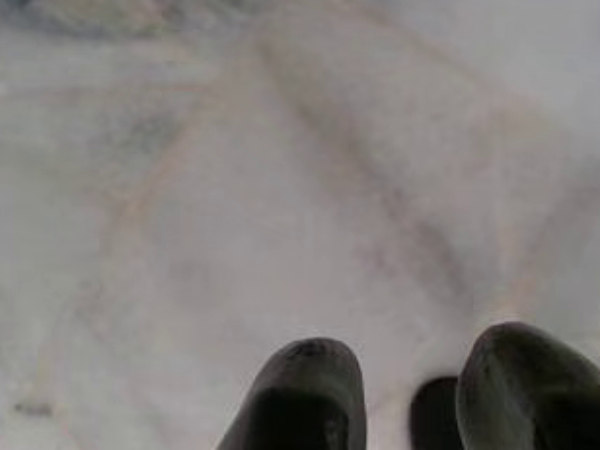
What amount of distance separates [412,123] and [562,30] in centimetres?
14.7

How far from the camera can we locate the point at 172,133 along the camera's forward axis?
2.223 feet

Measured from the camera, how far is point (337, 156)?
2.173 feet

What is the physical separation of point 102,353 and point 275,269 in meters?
0.159

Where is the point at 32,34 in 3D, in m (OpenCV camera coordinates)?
(-0.225, -0.159, 0.704)

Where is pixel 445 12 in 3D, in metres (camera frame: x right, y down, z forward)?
(0.121, -0.175, 0.672)

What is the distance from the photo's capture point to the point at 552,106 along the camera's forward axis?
653 millimetres

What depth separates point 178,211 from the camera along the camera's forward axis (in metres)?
0.667

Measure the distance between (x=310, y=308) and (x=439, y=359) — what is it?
0.113 metres

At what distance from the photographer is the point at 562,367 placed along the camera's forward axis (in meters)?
0.080

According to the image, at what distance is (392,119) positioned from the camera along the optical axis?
66.3cm

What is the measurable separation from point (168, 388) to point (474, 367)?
22.79 inches

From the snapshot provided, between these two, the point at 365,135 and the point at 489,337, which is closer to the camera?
the point at 489,337

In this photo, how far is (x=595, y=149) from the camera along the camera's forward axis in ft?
2.115

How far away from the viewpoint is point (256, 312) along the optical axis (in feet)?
2.129

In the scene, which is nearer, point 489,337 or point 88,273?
point 489,337

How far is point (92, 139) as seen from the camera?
68.4cm

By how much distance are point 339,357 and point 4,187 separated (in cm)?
62.8

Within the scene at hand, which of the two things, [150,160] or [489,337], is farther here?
[150,160]

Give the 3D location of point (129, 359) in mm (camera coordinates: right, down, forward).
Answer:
(-140, 112, 653)

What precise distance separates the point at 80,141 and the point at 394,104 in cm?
26.3
